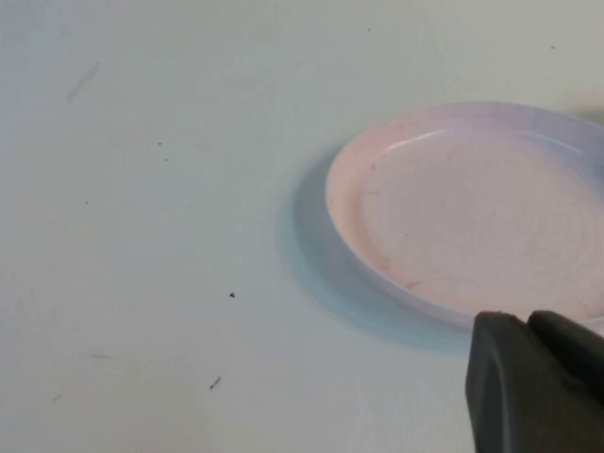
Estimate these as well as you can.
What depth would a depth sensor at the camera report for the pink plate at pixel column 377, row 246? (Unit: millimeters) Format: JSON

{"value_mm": 305}

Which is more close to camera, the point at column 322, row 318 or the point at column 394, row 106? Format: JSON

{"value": "point at column 322, row 318"}

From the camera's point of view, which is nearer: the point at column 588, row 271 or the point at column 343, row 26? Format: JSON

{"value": "point at column 588, row 271"}

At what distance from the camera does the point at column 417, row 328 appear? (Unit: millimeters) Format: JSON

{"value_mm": 267}

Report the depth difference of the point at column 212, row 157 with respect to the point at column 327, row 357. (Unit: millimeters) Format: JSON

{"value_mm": 124}

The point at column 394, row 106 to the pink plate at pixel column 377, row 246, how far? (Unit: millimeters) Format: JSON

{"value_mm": 150}

